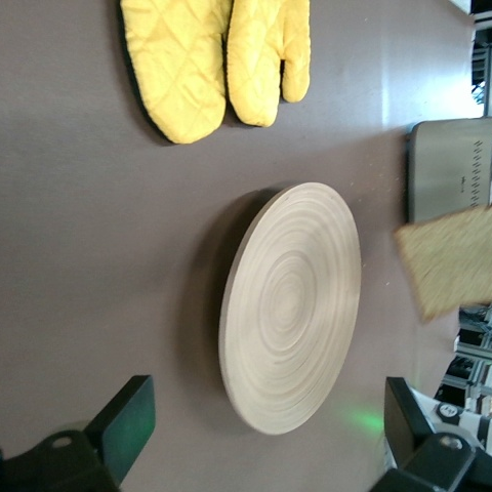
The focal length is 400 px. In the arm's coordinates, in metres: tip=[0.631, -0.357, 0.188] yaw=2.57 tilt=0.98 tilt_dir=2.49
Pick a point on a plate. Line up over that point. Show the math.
Plate: at (291, 309)
Where the gripper would land: (46, 321)
Offset right in the image ≈ 0.274 m
Offset up in the image ≈ -0.062 m (as if seen from straight overhead; perspective puts the point's pixel above the landing spot)
Image right, in the arm's axes = (cos(yaw), sin(yaw)) = (cos(2.57), sin(2.57)) = (-0.841, 0.541)
Image up, in the arm's axes = (-sin(yaw), cos(yaw)) = (-0.541, -0.841)
Move = offset right × image right + offset up × image up = 0.274 × (-0.841, 0.541) + (-0.062) × (-0.541, -0.841) = (-0.197, 0.200) m
Target = tip + move = (0.631, -0.357) + (-0.197, 0.200) = (0.434, -0.157) m
Distance to move = √((-0.197)² + 0.200²) = 0.281 m
Already lined up (within 0.02 m)? 0.281 ≥ 0.02, so no
